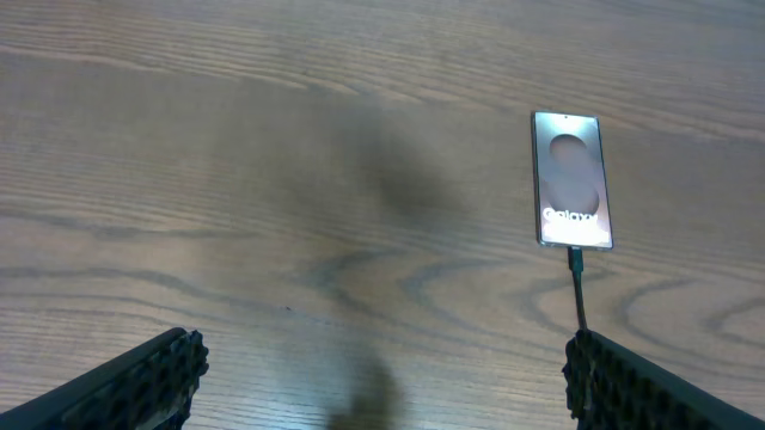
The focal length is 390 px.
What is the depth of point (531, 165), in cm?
43.3
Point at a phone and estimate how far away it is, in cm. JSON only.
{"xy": [569, 169], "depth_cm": 43.1}
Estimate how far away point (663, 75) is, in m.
0.493
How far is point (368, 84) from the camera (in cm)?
45.6
